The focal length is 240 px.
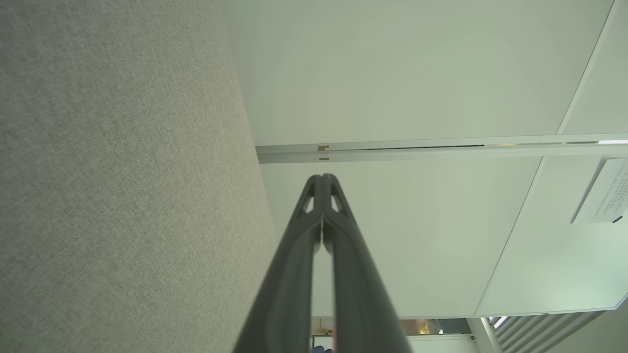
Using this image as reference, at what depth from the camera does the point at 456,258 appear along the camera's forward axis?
3.211 ft

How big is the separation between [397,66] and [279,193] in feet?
1.92

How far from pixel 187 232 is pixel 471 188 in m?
0.90

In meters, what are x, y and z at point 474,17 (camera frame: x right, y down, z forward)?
(0.414, -0.392, 0.598)

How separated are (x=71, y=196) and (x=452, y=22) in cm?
79.5

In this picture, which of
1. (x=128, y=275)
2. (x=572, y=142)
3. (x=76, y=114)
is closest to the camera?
(x=76, y=114)

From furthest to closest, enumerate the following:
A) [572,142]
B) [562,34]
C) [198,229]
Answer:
[572,142] → [562,34] → [198,229]

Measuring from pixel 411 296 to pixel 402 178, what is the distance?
63.6 centimetres

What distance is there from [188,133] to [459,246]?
1065mm

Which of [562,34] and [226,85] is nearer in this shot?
[226,85]

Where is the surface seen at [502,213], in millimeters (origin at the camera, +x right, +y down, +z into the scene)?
(692, 161, 863)

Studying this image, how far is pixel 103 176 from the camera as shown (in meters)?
0.16

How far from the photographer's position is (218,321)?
0.30 meters

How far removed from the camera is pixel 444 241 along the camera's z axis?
94.4 cm

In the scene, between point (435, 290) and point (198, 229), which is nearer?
point (198, 229)

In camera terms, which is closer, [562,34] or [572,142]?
[562,34]

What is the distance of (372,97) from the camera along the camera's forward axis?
2.349ft

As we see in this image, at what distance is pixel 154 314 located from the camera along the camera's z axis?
0.20 m

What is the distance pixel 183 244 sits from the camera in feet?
0.78

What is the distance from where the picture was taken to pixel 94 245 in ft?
0.49

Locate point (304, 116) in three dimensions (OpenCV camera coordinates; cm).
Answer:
(-2.9, -16.7, 75.7)

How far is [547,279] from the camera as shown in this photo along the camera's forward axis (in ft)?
3.22
